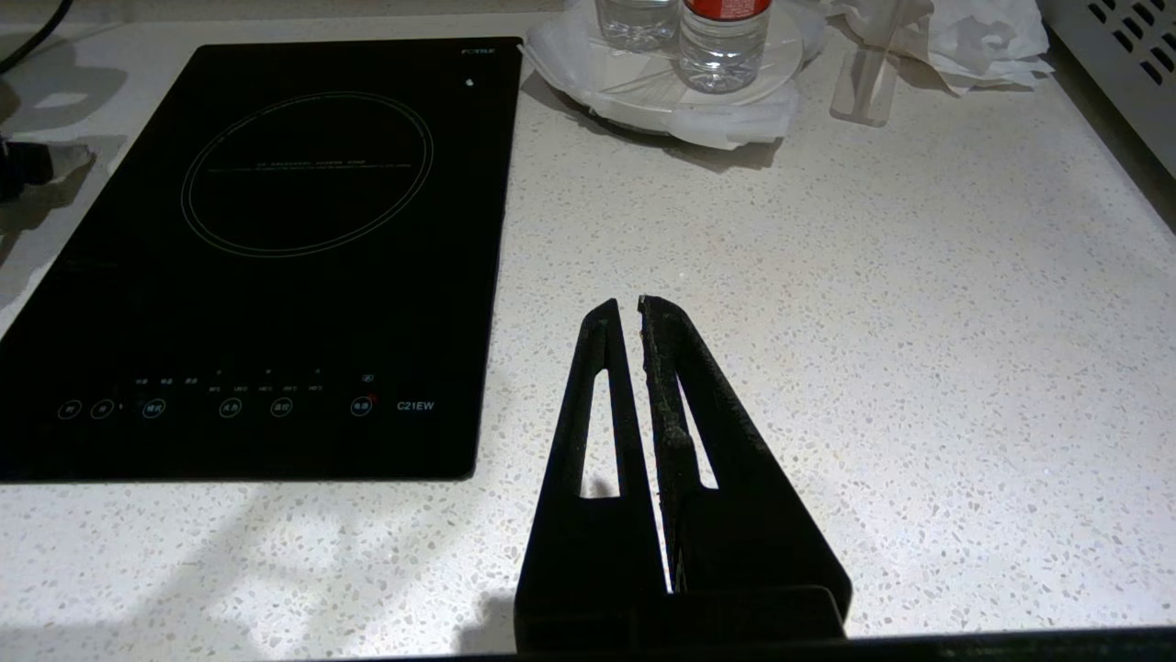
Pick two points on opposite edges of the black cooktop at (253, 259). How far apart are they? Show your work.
Physical size ~ 30.9 cm
Opposite edges: (56, 261), (497, 257)
Size in the image = sqrt((497 - 56)**2 + (261 - 257)**2) = 441 px
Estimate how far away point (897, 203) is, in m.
0.43
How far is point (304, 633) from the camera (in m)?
0.28
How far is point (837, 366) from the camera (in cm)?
35.6
